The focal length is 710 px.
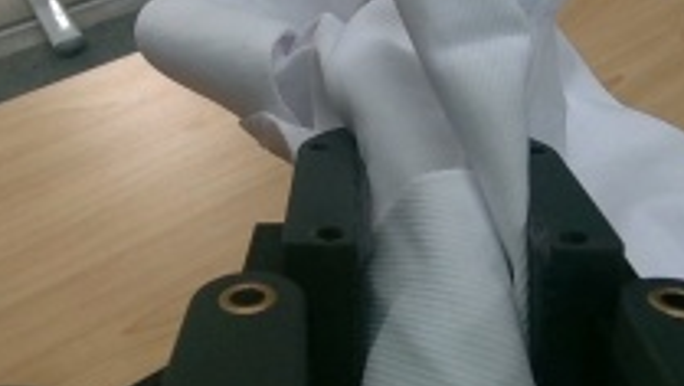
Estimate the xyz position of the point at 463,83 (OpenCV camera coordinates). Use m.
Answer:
(0.014, -0.013, 0.083)

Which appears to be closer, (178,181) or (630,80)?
(178,181)

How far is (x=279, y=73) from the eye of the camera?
0.438 ft

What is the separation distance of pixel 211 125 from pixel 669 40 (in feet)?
1.001

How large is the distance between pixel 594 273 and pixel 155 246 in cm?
31.4

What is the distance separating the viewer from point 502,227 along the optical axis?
8.2 centimetres

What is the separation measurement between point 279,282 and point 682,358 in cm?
3.8

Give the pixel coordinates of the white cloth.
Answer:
(453, 80)

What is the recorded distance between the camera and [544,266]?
7.6 cm

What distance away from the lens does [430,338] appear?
0.236ft

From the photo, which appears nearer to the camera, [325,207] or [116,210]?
[325,207]

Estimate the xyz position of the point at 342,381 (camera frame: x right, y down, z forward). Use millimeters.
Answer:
(0, 20, 78)

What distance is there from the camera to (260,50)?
13.8 cm

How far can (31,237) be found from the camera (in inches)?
14.69

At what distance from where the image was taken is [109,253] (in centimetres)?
36.3

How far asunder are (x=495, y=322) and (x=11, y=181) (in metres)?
0.387

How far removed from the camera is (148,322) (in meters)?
0.333

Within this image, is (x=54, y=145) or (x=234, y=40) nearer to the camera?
(x=234, y=40)
